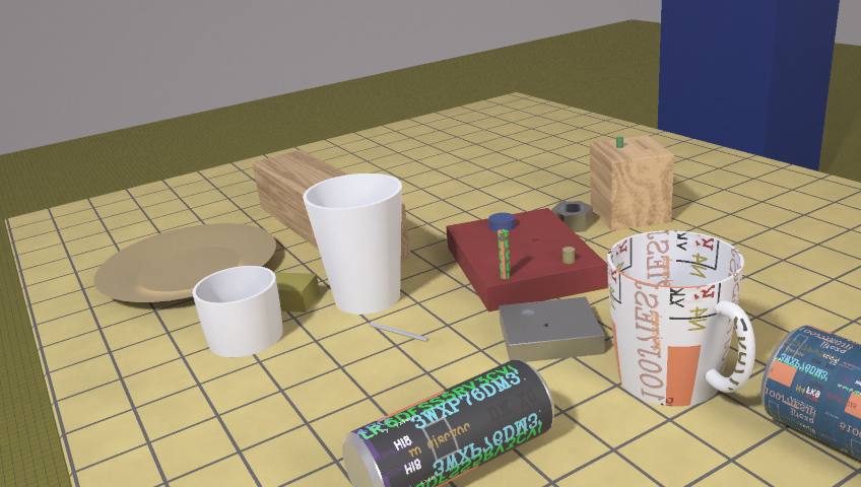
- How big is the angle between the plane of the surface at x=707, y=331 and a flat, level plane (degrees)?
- 86°
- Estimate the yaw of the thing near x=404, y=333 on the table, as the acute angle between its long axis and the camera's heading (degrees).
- 54°
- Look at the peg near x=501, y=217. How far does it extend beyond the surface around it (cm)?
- 1.0 cm
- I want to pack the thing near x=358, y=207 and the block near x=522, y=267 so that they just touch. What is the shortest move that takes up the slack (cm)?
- 6.4 cm
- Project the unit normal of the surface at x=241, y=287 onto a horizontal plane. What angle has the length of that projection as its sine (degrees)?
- 88°
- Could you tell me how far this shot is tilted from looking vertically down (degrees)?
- 65°
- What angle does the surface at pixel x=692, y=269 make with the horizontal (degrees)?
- 86°
